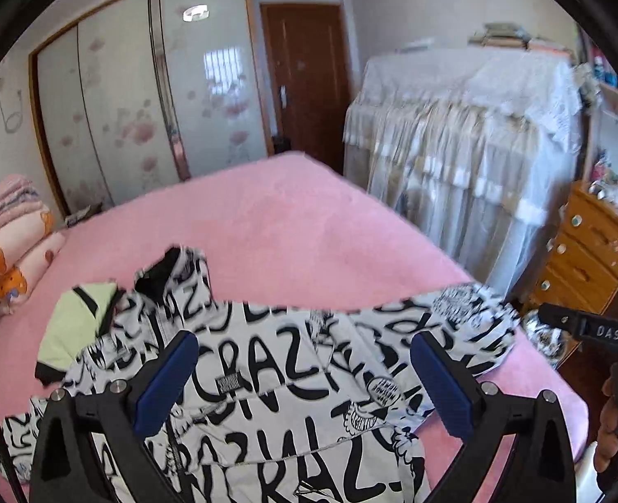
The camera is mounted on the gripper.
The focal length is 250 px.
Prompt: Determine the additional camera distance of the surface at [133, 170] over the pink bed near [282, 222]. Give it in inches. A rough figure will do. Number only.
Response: 37

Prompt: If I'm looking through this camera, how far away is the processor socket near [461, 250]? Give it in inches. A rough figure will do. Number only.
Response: No processor socket in this image.

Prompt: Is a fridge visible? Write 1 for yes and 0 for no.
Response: 0

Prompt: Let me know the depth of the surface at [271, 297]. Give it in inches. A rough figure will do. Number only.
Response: 20

